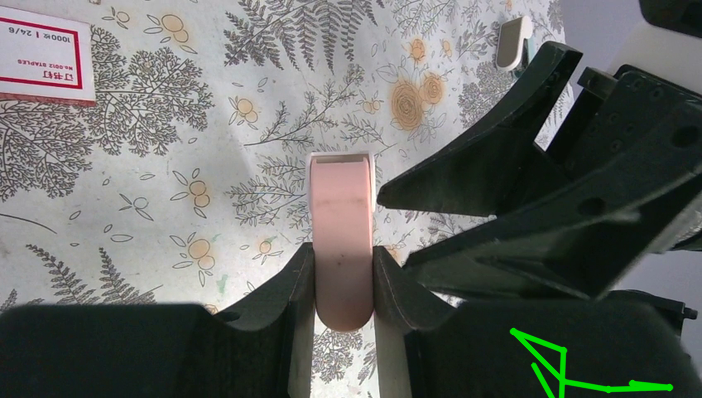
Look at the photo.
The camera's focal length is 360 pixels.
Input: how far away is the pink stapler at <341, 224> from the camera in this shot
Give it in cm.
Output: 13.0
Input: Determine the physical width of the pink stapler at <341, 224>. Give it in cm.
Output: 2.1
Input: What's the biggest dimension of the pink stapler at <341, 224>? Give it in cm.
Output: 6.6
